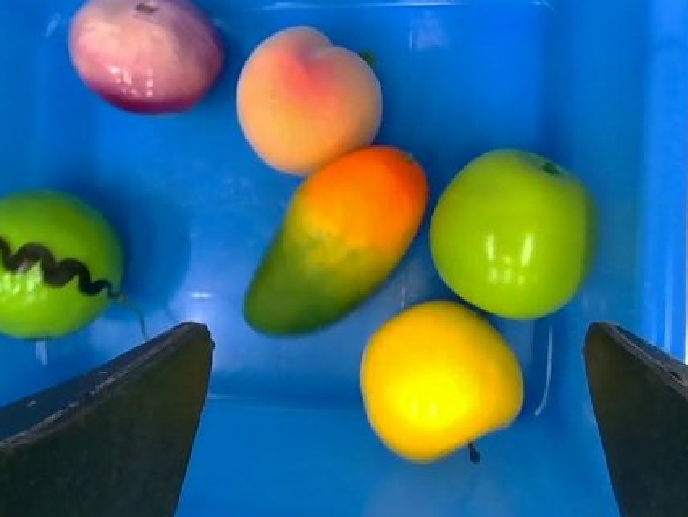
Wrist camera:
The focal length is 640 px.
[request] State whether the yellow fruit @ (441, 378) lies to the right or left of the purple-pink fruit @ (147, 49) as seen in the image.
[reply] Right.
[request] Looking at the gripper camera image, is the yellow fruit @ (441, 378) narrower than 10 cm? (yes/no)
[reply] Yes.
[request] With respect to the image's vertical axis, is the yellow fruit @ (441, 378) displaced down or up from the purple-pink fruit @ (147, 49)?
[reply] Down.
